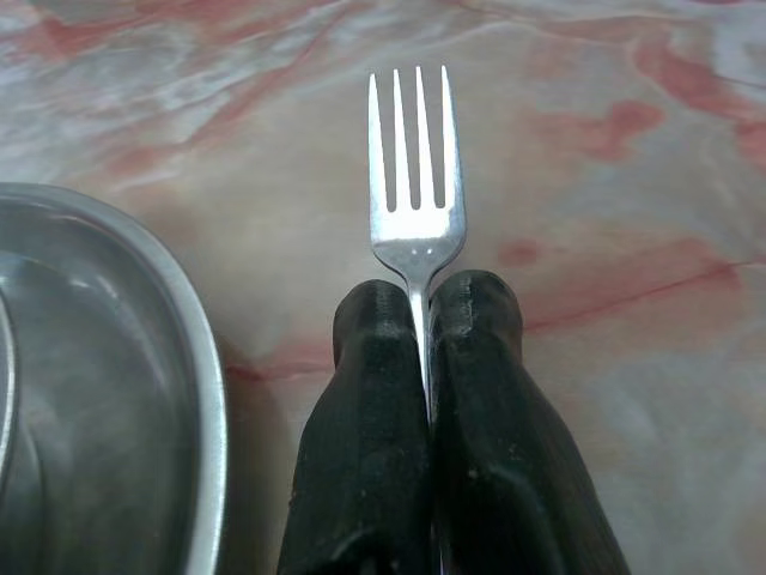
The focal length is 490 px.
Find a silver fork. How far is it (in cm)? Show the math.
Position in the image: (415, 242)
Opposite edges: (373, 245), (463, 243)
Size in pixels = sqrt((463 - 373)**2 + (245 - 243)**2) = 90 px
Actual size ~ 2.2 cm
Distance = focal length * actual size / size in pixels = 490 * 2.2 / 90 = 12.0 cm
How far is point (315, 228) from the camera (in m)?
0.16
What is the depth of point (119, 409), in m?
0.12
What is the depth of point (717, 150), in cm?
16.6
